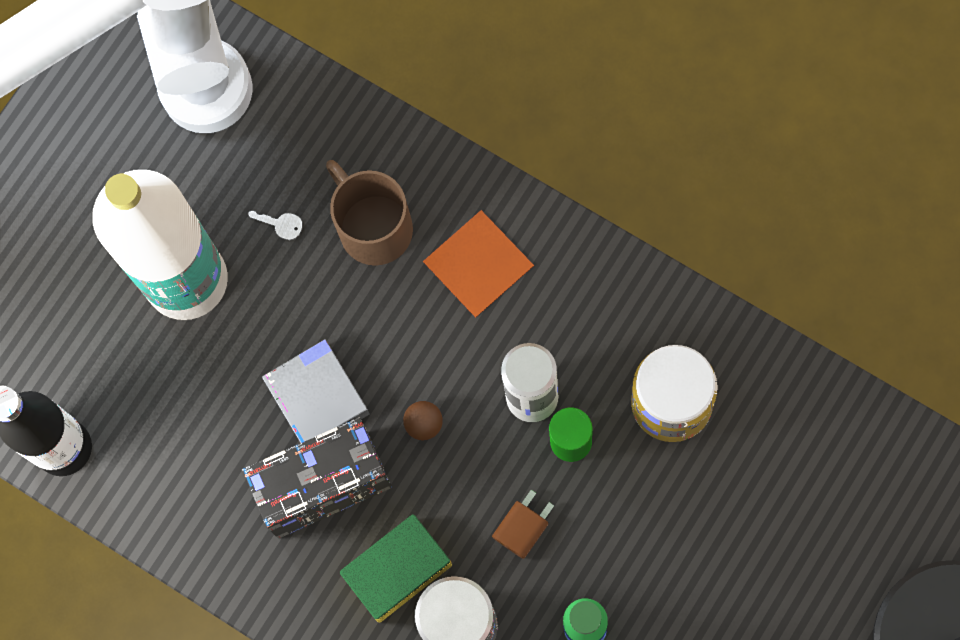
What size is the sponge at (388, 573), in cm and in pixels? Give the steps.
Physical span ≈ 9.2 cm
Edges: (359, 597), (433, 539)
Span in pixels = √((433 - 359)² + (597 - 539)²) = 94 px
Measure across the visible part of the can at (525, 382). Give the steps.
Physical span ≈ 5.0 cm
Edges: (504, 384), (556, 380)
Span in pixels = √((556 - 504)² + (384 - 380)²) = 52 px
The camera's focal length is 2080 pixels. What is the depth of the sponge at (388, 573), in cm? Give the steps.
Depth = focal length × physical span / span in pixels = 2080 × 9.2 / 94 = 203.6 cm
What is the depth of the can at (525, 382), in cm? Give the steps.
Depth = focal length × physical span / span in pixels = 2080 × 5.0 / 52 = 200.0 cm
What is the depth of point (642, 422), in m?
2.07
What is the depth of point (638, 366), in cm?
204.1
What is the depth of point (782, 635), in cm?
204.9
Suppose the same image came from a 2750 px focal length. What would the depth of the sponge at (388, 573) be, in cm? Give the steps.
Depth = focal length × physical span / span in pixels = 2750 × 9.2 / 94 = 269.1 cm
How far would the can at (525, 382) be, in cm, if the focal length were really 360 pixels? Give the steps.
Depth = focal length × physical span / span in pixels = 360 × 5.0 / 52 = 34.6 cm
